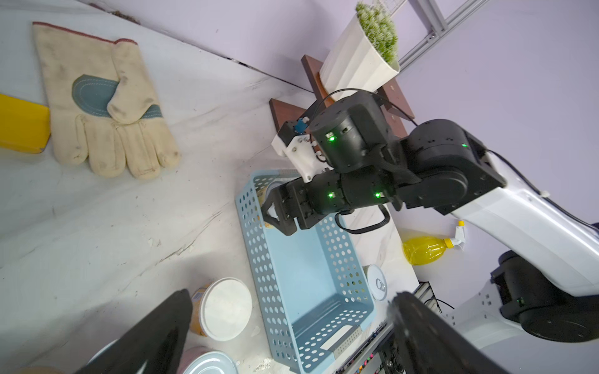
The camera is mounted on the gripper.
Find the depth of the light-blue basket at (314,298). (in m) Just the number. 0.435
Find the depth of the can at (221,300). (in m) Just the number. 0.261
Which direction and how far sideways to align the fingertips with the can at (221,300), in m? left 0.090
Left of the end effector or right of it, where's the light-blue basket? right
